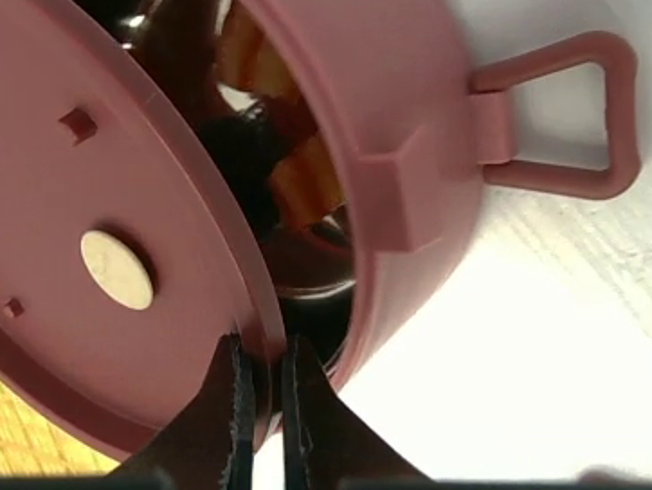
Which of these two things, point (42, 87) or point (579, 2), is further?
point (579, 2)

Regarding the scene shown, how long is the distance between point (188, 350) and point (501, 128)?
0.093 meters

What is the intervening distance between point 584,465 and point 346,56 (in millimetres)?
149

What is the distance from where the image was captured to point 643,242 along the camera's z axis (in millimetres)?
180

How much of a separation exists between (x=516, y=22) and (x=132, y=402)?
5.51 inches

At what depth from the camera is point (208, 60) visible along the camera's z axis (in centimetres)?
20.2

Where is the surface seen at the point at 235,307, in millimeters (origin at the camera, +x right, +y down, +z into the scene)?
(-17, 11, 127)

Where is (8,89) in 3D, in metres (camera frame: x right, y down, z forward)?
(-0.067, -0.033, 0.144)

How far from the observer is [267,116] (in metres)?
0.199

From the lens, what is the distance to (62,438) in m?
0.397

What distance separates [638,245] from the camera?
0.181 metres

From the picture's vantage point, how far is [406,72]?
0.153 metres

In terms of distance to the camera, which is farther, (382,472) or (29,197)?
(29,197)

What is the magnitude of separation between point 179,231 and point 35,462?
36.1 cm

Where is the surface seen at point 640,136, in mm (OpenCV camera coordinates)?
(73, -25, 170)

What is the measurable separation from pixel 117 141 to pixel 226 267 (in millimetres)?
34

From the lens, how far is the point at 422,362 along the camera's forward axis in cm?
23.4

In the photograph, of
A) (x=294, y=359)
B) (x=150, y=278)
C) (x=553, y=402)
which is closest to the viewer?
(x=294, y=359)

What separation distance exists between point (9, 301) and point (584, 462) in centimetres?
17.7

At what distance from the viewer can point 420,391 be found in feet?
0.784

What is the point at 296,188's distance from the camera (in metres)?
0.199

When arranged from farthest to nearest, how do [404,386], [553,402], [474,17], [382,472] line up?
1. [404,386]
2. [553,402]
3. [474,17]
4. [382,472]

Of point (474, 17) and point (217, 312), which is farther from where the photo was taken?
point (474, 17)
